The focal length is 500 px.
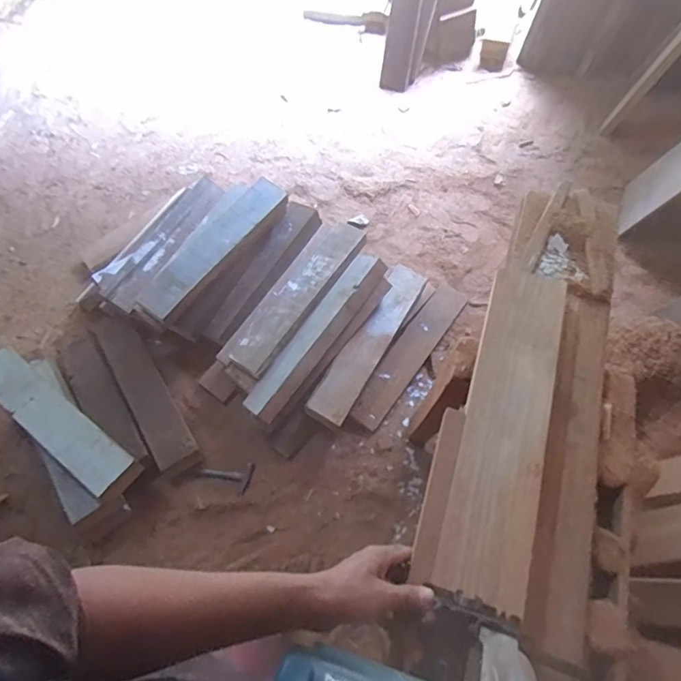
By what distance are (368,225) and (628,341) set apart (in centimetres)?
86.5

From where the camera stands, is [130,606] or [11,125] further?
[11,125]

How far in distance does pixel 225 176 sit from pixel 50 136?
2.481ft

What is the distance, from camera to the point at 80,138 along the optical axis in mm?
2034

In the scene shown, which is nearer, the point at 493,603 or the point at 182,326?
the point at 493,603

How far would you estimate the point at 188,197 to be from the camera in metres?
1.622

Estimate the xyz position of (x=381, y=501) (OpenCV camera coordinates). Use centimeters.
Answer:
(10.8, 42.5, 134.2)

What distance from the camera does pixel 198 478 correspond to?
1.358 metres

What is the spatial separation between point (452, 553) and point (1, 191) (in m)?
2.116

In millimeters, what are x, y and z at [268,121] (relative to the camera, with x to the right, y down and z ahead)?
(-289, -878, 1970)

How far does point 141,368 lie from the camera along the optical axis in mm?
1480

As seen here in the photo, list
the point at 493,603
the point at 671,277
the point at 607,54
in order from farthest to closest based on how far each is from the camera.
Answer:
the point at 607,54 → the point at 671,277 → the point at 493,603

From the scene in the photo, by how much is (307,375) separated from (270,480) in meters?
0.302

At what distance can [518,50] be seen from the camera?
1.931 meters

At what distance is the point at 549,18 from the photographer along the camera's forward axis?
1.792 metres

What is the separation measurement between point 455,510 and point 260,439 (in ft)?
2.824

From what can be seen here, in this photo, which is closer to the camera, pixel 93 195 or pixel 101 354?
pixel 101 354

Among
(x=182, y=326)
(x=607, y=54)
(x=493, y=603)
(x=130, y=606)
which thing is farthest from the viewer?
(x=607, y=54)

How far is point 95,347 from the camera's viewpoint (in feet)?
4.890

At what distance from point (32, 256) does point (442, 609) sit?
5.774 feet

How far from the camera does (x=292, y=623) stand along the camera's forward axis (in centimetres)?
47.6

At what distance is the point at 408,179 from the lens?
179.7 cm

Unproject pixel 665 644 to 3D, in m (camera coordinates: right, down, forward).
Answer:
(0.585, 0.546, 0.923)
